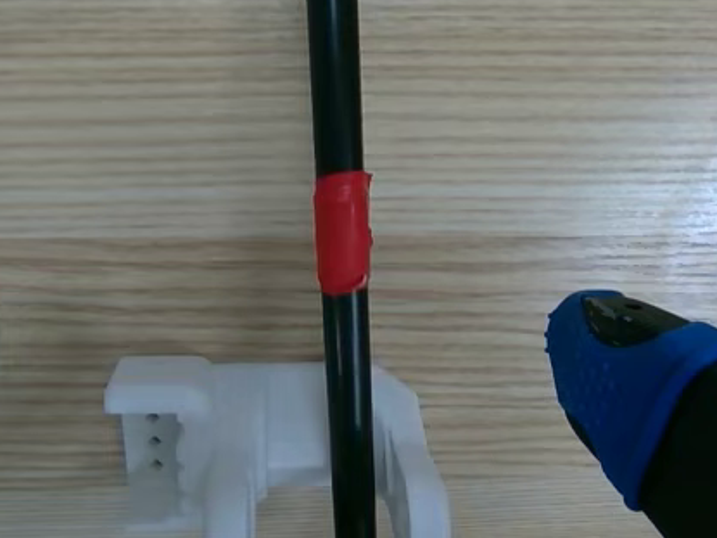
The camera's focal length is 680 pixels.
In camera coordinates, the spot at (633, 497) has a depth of 9.4 cm.
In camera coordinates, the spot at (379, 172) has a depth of 18.3 cm.
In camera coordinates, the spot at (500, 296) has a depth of 20.0 cm.
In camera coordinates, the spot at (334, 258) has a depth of 15.8 cm.
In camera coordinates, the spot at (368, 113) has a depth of 17.8 cm.
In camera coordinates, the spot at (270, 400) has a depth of 18.6 cm.
